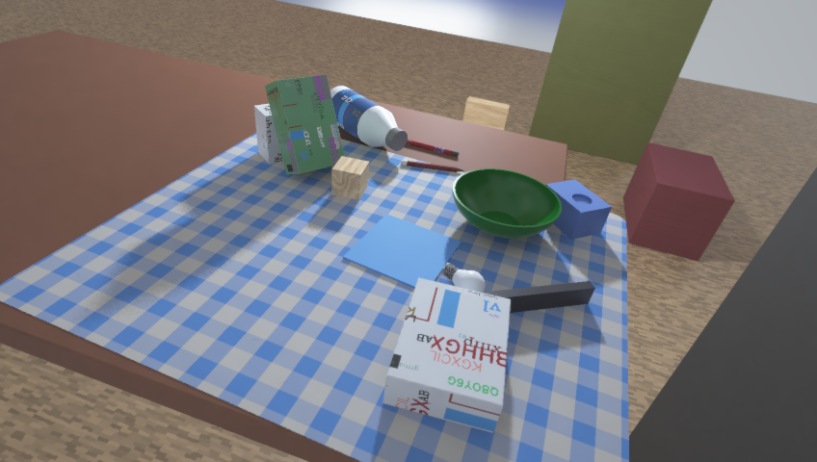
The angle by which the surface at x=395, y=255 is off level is 0 deg.
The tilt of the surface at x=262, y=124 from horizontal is 90 deg.
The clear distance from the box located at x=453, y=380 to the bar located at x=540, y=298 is 0.5 centimeters.
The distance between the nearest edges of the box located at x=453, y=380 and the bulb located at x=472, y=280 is 1.6 centimeters.
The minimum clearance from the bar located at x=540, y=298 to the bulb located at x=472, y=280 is 0.5 centimeters.
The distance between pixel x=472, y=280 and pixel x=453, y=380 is 12.2 centimeters.
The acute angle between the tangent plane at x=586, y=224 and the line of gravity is 0 deg.
